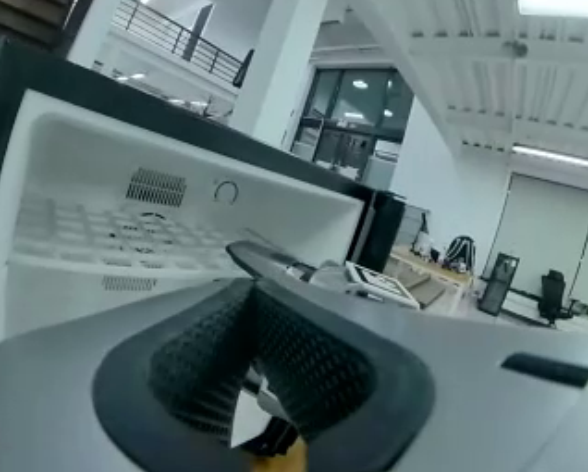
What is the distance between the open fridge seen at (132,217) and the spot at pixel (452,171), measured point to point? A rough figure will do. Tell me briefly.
I'd say 6.4 m.

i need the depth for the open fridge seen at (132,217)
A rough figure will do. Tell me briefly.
About 0.3 m.

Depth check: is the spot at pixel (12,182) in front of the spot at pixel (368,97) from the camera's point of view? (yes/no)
Yes.

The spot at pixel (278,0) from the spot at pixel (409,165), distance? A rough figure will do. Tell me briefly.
Around 5.4 m.

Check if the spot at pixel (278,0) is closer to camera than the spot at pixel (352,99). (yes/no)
Yes.

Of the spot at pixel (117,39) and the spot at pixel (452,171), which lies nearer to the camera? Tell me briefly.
Should be the spot at pixel (117,39).

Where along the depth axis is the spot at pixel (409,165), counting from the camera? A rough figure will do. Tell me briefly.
The spot at pixel (409,165) sits about 5.9 m away.

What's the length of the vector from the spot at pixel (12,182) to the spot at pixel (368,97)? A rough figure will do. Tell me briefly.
About 6.6 m.

